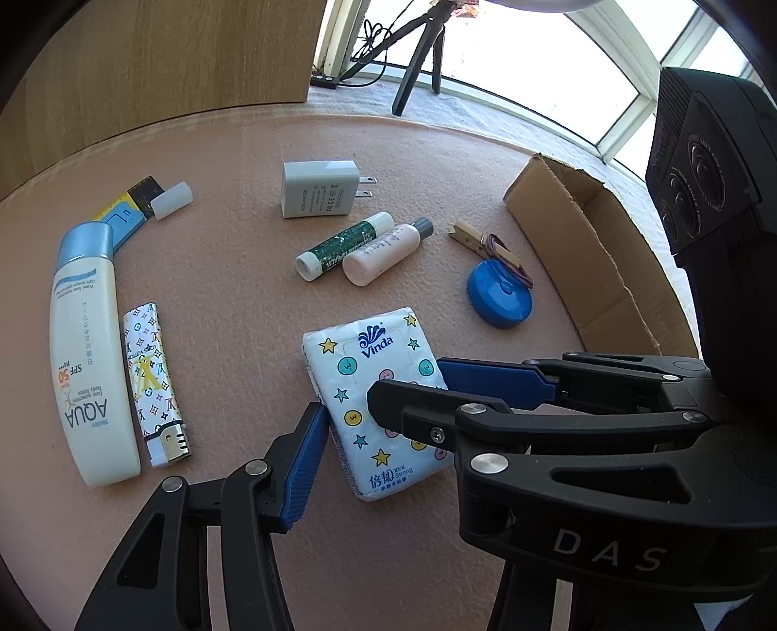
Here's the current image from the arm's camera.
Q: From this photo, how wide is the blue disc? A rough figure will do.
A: 5 centimetres wide.
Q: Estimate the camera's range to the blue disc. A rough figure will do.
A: It's 19 centimetres away.
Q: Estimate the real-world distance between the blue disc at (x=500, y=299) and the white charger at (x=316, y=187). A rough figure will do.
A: Roughly 14 centimetres.
